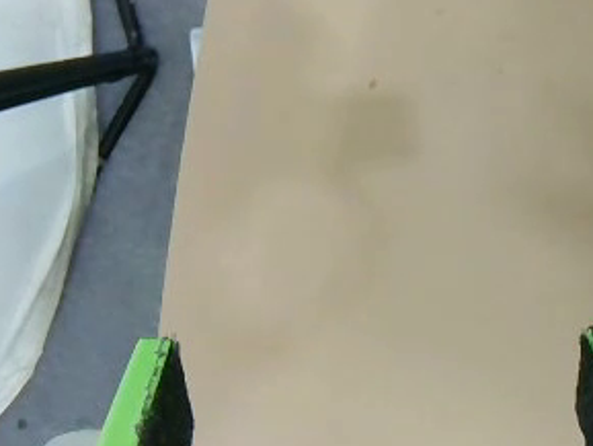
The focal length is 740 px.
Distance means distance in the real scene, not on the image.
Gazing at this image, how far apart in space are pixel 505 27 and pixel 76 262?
1.123 meters

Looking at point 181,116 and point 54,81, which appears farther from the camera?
point 181,116

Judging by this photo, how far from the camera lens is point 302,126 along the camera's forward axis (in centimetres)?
31.6

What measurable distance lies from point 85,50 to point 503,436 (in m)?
0.965

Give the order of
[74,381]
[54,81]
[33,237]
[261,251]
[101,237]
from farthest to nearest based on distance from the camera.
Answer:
[74,381] → [101,237] → [33,237] → [54,81] → [261,251]

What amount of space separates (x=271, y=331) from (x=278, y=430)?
0.178ft

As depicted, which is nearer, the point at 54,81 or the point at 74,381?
the point at 54,81

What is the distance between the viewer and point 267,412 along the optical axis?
358 millimetres

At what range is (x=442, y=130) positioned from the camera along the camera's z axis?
31.0 centimetres

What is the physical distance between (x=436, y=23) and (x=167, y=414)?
0.715 feet

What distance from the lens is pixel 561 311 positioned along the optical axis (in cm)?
32.9

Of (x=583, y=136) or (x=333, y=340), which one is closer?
(x=583, y=136)

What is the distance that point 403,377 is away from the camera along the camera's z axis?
13.61 inches

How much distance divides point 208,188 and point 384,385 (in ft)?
0.405

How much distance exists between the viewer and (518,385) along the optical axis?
34.2 centimetres

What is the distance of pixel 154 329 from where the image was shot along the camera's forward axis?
1317 mm

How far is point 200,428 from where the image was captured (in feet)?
1.195

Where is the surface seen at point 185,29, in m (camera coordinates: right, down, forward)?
(-0.183, -0.303, 1.159)

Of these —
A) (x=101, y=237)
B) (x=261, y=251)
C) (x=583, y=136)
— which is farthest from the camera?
(x=101, y=237)

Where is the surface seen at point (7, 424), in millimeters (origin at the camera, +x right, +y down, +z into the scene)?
(-601, 415, 1423)

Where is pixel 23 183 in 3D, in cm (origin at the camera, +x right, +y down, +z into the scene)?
(-40.4, -5.0, 105.1)

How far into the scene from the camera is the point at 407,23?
29.8 cm

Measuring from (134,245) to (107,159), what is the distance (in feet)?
0.521
